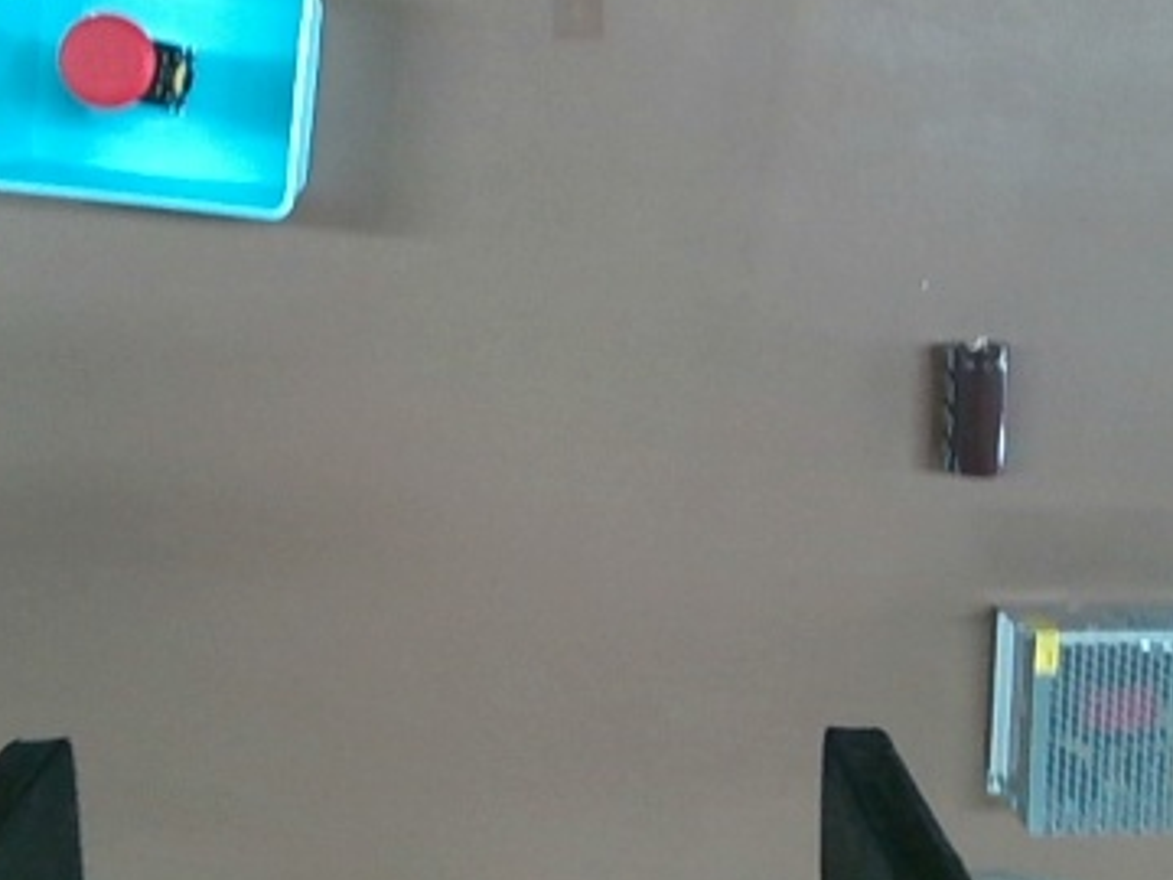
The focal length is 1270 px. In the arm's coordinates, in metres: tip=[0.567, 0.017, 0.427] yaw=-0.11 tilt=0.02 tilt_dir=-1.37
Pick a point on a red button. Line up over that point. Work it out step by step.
Red button: at (105, 60)
Where the gripper would land: (511, 317)
Offset right in the image ≈ -0.162 m
Offset up in the image ≈ 0.120 m
Image right, in the arm's axes = (cos(yaw), sin(yaw)) = (cos(-0.11), sin(-0.11)) = (0.994, -0.110)
Image up, in the arm's axes = (-sin(yaw), cos(yaw)) = (0.110, 0.994)
Move = offset right · image right + offset up · image up = -0.162 · (0.994, -0.110) + 0.120 · (0.110, 0.994) = (-0.148, 0.137) m
New position = tip + move = (0.567, 0.017) + (-0.148, 0.137) = (0.419, 0.154) m
Distance to move = √((-0.148)² + 0.137²) = 0.202 m
Lined up before the move (within 0.02 m)? 0.202 ≥ 0.02, so no
